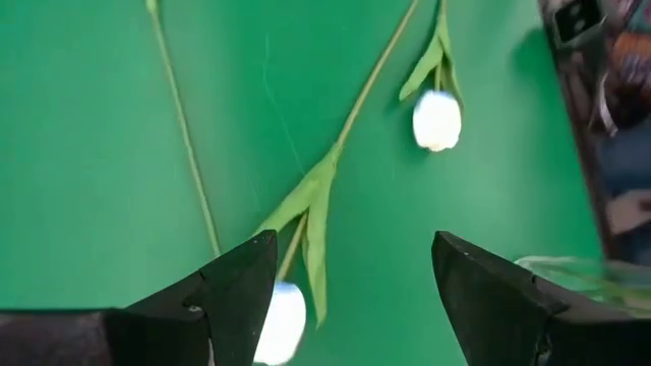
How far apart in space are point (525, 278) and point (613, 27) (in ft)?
1.208

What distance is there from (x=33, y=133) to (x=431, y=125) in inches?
10.76

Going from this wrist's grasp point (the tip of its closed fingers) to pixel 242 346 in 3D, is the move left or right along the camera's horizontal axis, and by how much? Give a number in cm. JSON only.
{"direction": "left", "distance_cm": 2.9}

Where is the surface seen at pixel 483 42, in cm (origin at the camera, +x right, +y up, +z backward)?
(15.4, 14.3, -32.4)

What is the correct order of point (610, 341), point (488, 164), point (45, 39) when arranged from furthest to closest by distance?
point (488, 164) → point (45, 39) → point (610, 341)

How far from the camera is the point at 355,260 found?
0.243 meters

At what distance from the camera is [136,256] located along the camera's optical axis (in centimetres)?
20.5

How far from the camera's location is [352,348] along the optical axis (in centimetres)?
22.9

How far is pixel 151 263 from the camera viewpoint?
206 mm

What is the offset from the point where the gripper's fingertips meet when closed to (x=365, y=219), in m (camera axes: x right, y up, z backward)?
(0.018, -0.006, -0.142)

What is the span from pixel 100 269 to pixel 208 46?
17.0 cm

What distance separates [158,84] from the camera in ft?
0.755

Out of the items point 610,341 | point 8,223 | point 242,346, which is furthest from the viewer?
point 8,223

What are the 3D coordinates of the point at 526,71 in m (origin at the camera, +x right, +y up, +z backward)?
(0.202, 0.117, -0.333)

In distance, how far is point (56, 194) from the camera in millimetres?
200

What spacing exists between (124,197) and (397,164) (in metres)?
0.197

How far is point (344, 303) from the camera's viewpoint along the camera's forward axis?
9.21 inches

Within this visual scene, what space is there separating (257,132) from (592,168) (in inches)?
13.01

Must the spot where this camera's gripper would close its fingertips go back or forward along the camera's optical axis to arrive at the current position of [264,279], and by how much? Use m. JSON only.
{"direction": "back", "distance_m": 0.022}

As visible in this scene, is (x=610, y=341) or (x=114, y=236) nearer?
(x=610, y=341)

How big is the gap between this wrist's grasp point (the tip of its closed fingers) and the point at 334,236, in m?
0.133

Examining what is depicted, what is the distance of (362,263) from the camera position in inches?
9.59

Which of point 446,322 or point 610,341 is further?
point 446,322

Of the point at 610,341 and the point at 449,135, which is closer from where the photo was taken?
the point at 610,341

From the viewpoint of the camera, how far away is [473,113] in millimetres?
302

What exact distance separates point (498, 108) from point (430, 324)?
210mm

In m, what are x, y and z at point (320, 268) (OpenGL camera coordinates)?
(-0.005, -0.057, -0.226)
